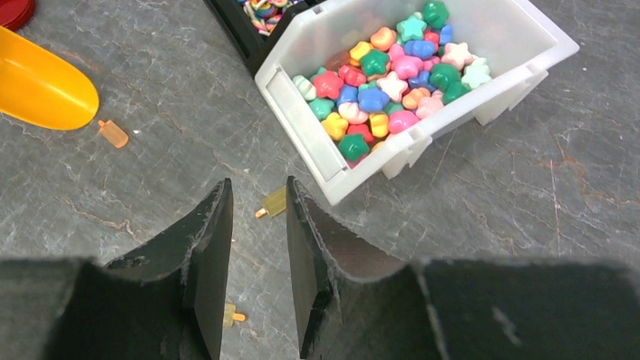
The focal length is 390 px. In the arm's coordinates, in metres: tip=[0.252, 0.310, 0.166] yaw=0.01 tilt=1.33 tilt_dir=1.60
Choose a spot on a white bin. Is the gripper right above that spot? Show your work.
White bin: pixel (511, 35)
Going straight down, the gripper lands at: (280, 255)
Offset right in the image ≈ 0.173 m
Offset up in the image ≈ 0.139 m
Image right, in the arm's axes = (cos(yaw), sin(yaw)) = (cos(0.01), sin(0.01)) = (1.000, 0.010)
Image up, in the arm's axes = (-sin(yaw), cos(yaw)) = (-0.010, 1.000)
Move = offset right · image right + offset up · image up = 0.173 · (1.000, 0.010) + 0.139 · (-0.010, 1.000) = (0.172, 0.141) m
Target = tip + move = (0.252, 0.310) + (0.172, 0.141) = (0.424, 0.451) m
Distance to move = √(0.172² + 0.141²) = 0.222 m
Lined up (within 0.02 m)? 0.222 ≥ 0.02, so no
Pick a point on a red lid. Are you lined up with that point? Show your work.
Red lid: pixel (4, 2)
Going straight down, the gripper lands at: (280, 255)
Offset right in the image ≈ -0.296 m
Offset up in the image ≈ 0.273 m
Image right, in the arm's axes = (cos(yaw), sin(yaw)) = (cos(0.01), sin(0.01)) = (1.000, 0.010)
Image up, in the arm's axes = (-sin(yaw), cos(yaw)) = (-0.010, 1.000)
Move = offset right · image right + offset up · image up = -0.296 · (1.000, 0.010) + 0.273 · (-0.010, 1.000) = (-0.299, 0.270) m
Target = tip + move = (0.252, 0.310) + (-0.299, 0.270) = (-0.047, 0.580) m
Distance to move = √((-0.299)² + 0.270²) = 0.403 m
Lined up (within 0.02 m)? 0.403 ≥ 0.02, so no
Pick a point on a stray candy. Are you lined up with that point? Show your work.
Stray candy: pixel (116, 137)
Going straight down, the gripper lands at: (280, 255)
Offset right in the image ≈ -0.139 m
Offset up in the image ≈ 0.100 m
Image right, in the arm's axes = (cos(yaw), sin(yaw)) = (cos(0.01), sin(0.01)) = (1.000, 0.010)
Image up, in the arm's axes = (-sin(yaw), cos(yaw)) = (-0.010, 1.000)
Move = offset right · image right + offset up · image up = -0.139 · (1.000, 0.010) + 0.100 · (-0.010, 1.000) = (-0.140, 0.099) m
Target = tip + move = (0.252, 0.310) + (-0.140, 0.099) = (0.112, 0.409) m
Distance to move = √((-0.140)² + 0.099²) = 0.171 m
Lined up (within 0.02 m)? 0.171 ≥ 0.02, so no
